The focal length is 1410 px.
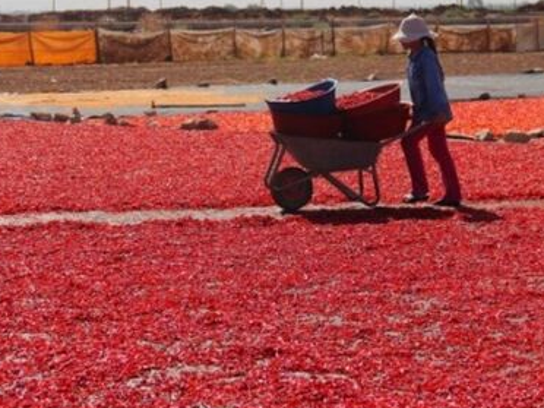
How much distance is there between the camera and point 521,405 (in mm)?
6586

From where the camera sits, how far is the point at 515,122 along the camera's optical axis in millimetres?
22578

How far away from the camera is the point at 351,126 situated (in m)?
12.7

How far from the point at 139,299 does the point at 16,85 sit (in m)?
29.4

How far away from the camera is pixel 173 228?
1187 cm

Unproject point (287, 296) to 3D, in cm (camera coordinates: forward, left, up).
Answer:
(920, -10, -60)

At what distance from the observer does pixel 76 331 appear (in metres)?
8.17

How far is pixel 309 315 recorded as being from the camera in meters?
8.64

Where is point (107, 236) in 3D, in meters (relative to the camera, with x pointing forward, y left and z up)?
(11.54, 1.35, -0.26)

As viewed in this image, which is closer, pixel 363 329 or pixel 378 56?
pixel 363 329

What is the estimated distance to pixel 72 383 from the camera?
7.00 metres

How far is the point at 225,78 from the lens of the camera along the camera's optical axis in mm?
40443

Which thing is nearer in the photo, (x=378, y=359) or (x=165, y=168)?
(x=378, y=359)

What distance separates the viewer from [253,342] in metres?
7.87

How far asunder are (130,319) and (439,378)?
2179 mm

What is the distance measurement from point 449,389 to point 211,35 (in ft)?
169

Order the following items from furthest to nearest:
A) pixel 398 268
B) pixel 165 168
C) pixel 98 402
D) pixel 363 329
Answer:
pixel 165 168 → pixel 398 268 → pixel 363 329 → pixel 98 402

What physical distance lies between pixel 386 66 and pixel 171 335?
38.8 metres

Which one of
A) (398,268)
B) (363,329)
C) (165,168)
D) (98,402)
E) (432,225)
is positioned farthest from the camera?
(165,168)

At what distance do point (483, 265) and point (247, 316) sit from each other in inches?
90.9

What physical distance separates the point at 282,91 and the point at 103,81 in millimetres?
7530

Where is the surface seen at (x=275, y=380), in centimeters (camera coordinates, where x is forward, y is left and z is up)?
(707, -2, -89)

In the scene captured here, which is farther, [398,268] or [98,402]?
[398,268]
